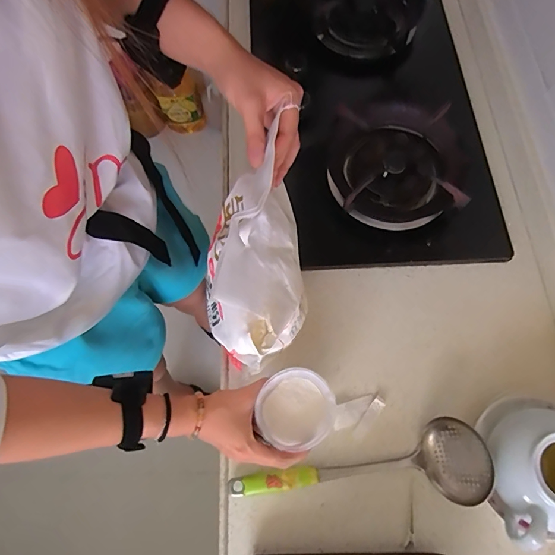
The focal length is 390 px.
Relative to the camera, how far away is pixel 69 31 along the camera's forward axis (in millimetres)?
250

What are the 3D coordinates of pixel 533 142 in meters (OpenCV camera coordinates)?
(0.432, -0.228, 0.658)

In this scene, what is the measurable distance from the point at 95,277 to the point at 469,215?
0.587 metres

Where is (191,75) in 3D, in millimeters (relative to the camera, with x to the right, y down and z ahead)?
(-337, -788, 1521)

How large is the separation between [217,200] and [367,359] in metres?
1.258

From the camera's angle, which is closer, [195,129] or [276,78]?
[276,78]

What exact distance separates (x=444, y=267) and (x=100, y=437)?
0.553m

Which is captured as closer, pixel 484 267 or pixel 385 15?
pixel 484 267

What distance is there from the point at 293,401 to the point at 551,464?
334 millimetres

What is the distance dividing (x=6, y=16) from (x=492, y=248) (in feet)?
2.201

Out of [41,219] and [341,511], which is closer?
[41,219]

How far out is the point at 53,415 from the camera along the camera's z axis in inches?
14.37

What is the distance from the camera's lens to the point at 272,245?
39.7cm

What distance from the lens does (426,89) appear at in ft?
2.752

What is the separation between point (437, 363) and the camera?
0.610 metres

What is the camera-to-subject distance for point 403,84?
88.8 centimetres

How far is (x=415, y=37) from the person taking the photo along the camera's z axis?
2.832ft

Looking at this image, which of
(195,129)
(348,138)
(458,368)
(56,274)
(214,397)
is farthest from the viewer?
(195,129)

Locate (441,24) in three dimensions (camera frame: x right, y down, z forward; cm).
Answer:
(34.6, -53.6, 82.6)

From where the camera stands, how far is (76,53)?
10.31 inches

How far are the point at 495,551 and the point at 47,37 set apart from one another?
71.1cm

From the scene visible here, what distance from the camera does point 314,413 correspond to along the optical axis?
1.635 ft

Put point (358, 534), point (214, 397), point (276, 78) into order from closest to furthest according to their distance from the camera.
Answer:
point (276, 78) < point (214, 397) < point (358, 534)
